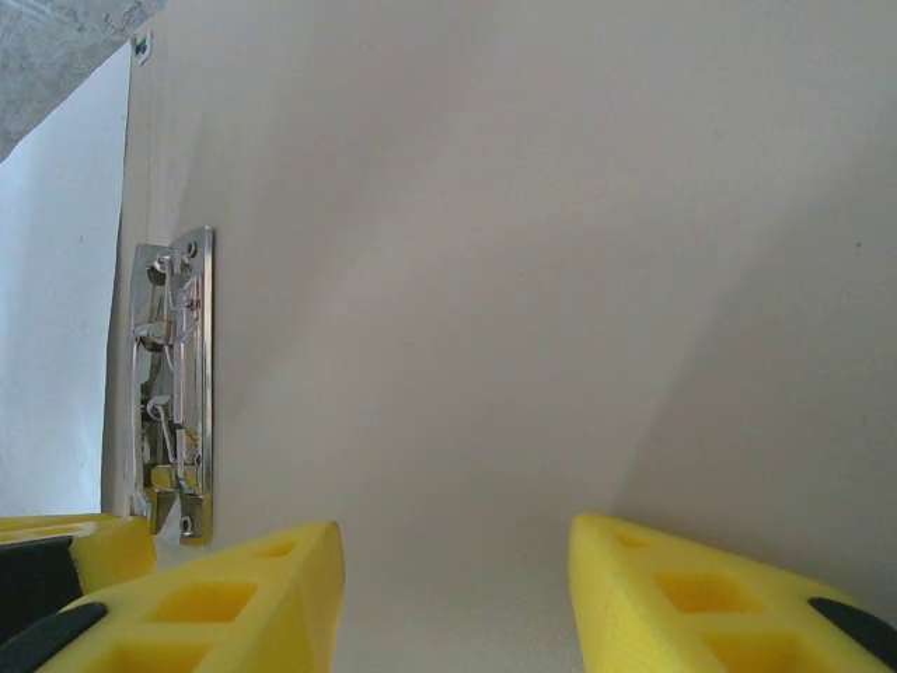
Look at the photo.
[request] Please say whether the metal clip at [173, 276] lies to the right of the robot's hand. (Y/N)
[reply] N
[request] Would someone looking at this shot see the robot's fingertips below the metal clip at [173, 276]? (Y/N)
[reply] Y
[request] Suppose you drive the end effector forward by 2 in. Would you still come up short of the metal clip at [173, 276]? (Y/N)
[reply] Y
